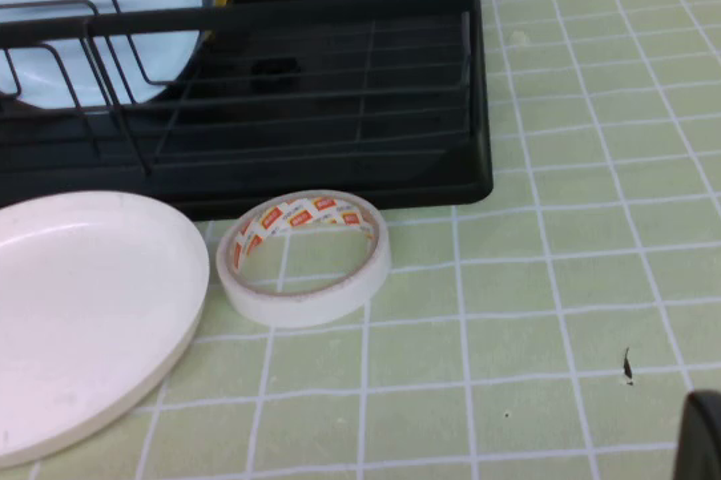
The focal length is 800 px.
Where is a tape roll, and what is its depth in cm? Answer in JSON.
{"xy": [289, 212], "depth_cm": 45.5}
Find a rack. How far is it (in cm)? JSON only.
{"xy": [325, 83], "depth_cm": 54.7}
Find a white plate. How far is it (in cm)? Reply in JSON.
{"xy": [100, 274], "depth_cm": 43.7}
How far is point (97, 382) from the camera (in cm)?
38.5
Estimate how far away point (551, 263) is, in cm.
42.7
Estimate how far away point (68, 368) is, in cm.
39.2
